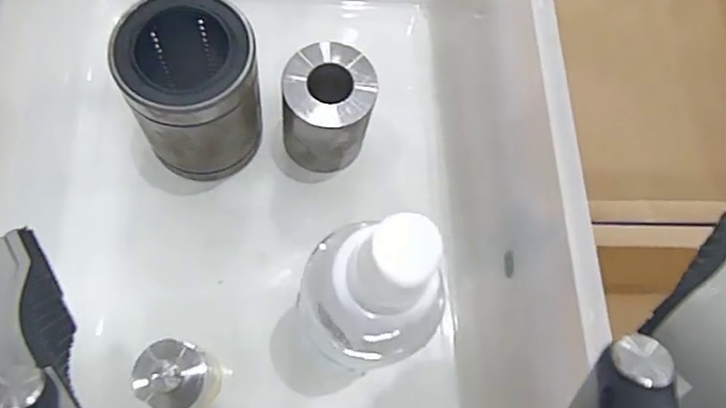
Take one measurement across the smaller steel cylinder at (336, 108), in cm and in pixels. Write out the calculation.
Actual size ≈ 3.6 cm
Endpoints: (282, 108), (374, 108)
Size in pixels = 374 − 282 = 92 px
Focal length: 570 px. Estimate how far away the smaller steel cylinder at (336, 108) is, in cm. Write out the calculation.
Distance from the camera = focal length × actual size ÷ size in pixels = 570 × 3.6 ÷ 92 = 22.3 cm
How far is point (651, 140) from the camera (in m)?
0.29
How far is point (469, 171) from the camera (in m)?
0.26
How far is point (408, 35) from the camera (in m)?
0.30
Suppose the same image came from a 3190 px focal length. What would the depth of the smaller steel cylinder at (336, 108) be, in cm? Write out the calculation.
Distance from the camera = focal length × actual size ÷ size in pixels = 3190 × 3.6 ÷ 92 = 124.8 cm
